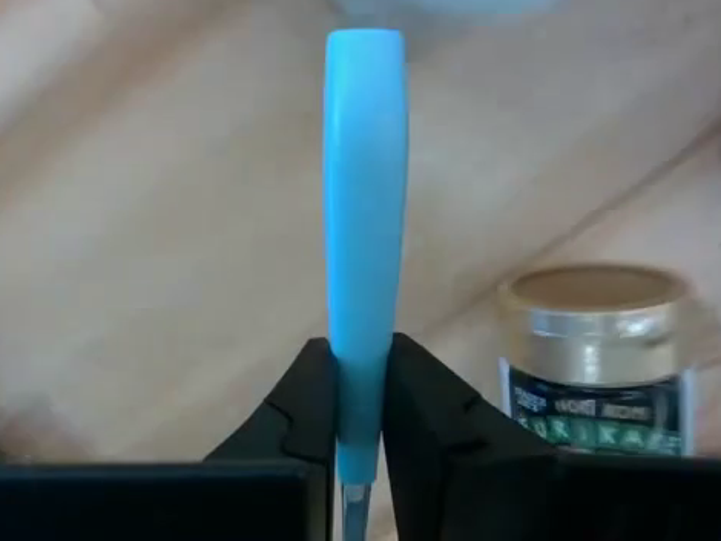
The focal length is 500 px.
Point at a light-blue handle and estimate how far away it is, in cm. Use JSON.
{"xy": [367, 143], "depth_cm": 6.8}
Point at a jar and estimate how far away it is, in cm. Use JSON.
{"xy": [595, 373], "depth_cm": 14.9}
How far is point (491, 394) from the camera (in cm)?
20.8
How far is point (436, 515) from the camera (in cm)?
6.2
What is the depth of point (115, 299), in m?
0.198
